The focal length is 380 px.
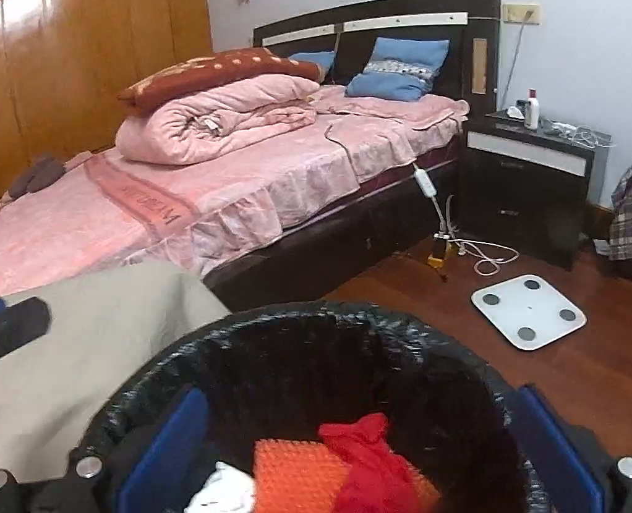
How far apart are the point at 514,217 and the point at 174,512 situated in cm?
134.7

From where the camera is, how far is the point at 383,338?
304mm

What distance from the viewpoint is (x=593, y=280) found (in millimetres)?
1070

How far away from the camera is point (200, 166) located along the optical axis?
1125mm

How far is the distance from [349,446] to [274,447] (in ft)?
0.23

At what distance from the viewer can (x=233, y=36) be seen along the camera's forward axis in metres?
2.82

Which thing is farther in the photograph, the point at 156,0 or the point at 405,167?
the point at 156,0

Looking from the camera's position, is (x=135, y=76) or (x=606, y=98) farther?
(x=135, y=76)

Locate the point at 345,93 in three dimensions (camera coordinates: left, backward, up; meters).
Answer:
(-0.124, -1.705, 0.791)

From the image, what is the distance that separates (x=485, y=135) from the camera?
1197 mm

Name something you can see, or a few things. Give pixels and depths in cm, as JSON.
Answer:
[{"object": "white wad", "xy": [219, 510], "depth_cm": 26.6}, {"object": "dark nightstand", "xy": [532, 188], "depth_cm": 113.0}, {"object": "red scrap", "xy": [371, 505], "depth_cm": 24.8}, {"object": "pink bed", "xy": [161, 202], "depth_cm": 92.9}, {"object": "wood floor", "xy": [574, 386], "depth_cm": 73.4}, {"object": "white scale", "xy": [529, 311], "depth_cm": 98.7}]

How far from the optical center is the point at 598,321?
0.90 metres

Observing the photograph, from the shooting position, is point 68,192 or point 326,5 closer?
point 68,192

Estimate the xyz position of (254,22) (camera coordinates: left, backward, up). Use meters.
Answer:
(0.530, -2.536, 1.832)

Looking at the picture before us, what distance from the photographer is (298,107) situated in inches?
55.12

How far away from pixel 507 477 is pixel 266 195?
35.29 inches

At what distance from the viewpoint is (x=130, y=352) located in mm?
363

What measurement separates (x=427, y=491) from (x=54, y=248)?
965mm
